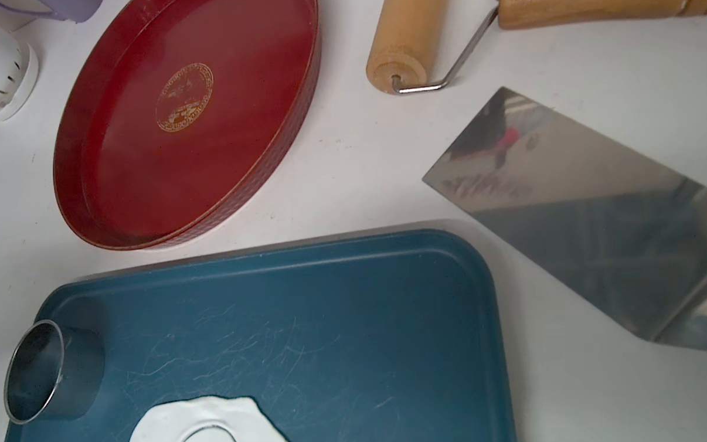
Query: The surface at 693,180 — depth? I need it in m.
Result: 0.211 metres
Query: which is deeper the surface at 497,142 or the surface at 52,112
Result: the surface at 52,112
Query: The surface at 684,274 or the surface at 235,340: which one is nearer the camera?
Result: the surface at 684,274
